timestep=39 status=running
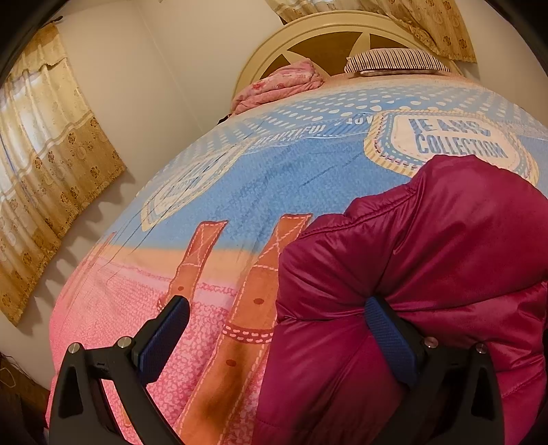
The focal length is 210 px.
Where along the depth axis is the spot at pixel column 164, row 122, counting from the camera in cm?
154.8 cm
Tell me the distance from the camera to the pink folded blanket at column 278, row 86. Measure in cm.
98.9 cm
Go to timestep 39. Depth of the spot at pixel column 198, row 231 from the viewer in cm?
27.9 cm
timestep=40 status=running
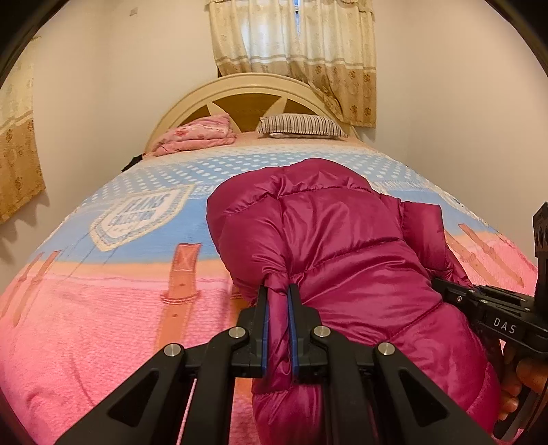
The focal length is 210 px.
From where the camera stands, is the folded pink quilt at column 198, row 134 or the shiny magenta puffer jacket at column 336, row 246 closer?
the shiny magenta puffer jacket
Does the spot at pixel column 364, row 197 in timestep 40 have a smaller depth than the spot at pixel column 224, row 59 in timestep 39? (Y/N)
Y
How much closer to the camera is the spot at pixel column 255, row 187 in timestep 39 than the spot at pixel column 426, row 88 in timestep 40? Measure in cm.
85.8 cm
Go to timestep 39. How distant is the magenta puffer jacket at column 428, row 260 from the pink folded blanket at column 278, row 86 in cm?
126.5 cm
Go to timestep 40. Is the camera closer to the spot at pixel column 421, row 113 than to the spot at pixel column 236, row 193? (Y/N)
N
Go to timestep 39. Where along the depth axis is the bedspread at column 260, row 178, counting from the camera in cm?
31.4 cm
